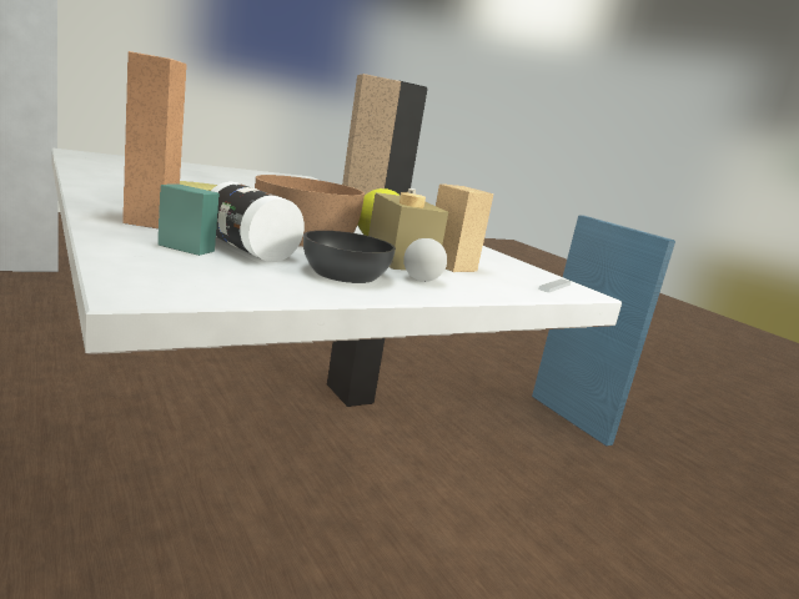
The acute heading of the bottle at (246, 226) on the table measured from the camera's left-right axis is 44 degrees.
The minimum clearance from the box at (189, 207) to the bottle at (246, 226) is 0.8 cm.
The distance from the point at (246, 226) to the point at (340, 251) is 9.2 cm.
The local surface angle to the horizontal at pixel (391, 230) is 89 degrees.
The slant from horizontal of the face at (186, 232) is 90 degrees.
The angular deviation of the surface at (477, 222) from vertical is 0 degrees.
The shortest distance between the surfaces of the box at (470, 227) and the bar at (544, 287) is 7.4 cm.
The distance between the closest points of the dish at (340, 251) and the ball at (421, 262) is 1.4 cm.
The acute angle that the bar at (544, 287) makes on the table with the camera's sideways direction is 55 degrees.
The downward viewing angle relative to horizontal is 16 degrees.
